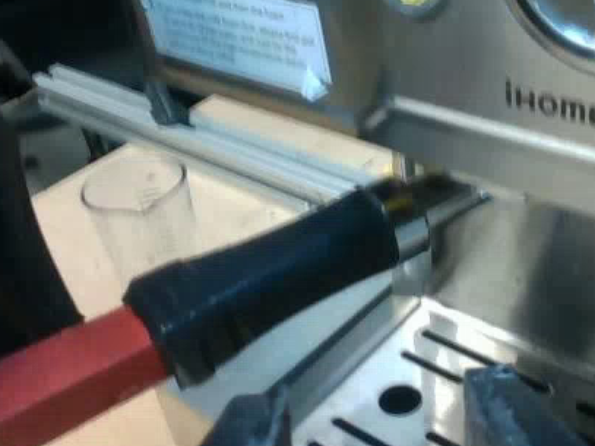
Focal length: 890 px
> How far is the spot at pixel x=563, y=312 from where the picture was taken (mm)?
367
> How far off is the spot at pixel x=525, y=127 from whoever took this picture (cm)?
19.1
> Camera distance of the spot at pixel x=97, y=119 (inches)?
29.4
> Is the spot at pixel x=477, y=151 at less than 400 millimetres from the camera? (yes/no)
Yes
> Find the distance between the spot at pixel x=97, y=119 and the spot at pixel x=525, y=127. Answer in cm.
59.9
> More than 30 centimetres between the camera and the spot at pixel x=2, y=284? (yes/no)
No
